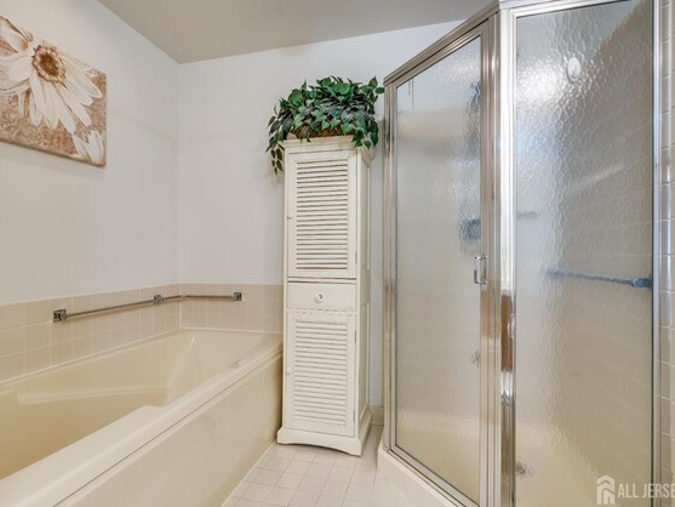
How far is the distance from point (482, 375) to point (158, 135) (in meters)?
2.35

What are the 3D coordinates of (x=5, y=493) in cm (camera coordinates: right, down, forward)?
(-72, 52, 69)

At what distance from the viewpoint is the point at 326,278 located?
173 centimetres

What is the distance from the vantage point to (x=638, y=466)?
1.01 m

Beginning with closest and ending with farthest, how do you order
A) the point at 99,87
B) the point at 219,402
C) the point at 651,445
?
the point at 651,445
the point at 219,402
the point at 99,87

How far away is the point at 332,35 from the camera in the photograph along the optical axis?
204cm

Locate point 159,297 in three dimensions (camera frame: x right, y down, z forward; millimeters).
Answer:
(-1175, 291, 2097)

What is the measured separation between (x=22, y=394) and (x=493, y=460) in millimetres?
1833

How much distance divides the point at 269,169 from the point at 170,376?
4.81 feet

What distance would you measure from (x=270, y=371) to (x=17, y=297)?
1.18m

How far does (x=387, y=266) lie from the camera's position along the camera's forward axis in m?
1.62

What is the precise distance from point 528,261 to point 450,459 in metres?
0.87

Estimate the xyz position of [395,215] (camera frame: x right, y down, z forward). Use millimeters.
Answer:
(291, -191, 1595)

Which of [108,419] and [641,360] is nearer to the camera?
[641,360]

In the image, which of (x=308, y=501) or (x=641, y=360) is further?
(x=308, y=501)

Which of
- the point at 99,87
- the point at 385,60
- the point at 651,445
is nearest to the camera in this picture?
the point at 651,445

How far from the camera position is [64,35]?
5.06 ft

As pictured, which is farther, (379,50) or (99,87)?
(379,50)

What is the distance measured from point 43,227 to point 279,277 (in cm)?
123

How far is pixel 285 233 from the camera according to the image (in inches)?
70.1

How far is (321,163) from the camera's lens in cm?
172

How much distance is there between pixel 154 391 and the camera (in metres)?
1.84

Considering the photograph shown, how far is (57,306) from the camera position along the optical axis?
1507mm
